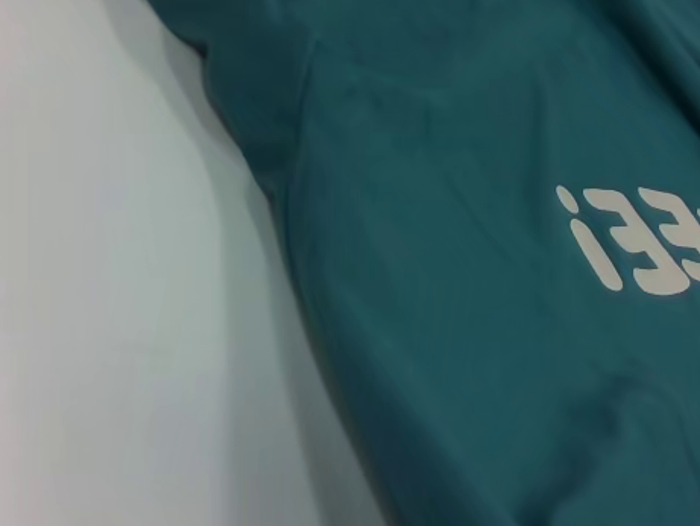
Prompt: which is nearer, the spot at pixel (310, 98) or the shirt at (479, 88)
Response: The spot at pixel (310, 98)

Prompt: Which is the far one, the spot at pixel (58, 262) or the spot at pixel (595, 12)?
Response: The spot at pixel (595, 12)

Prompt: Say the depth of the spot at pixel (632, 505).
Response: 10.3 in

